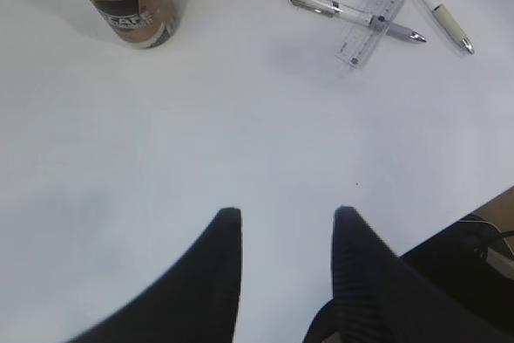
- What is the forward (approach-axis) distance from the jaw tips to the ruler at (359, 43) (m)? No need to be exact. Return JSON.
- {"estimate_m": 0.31}
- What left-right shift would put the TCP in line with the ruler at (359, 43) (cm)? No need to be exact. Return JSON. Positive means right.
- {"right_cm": 7}
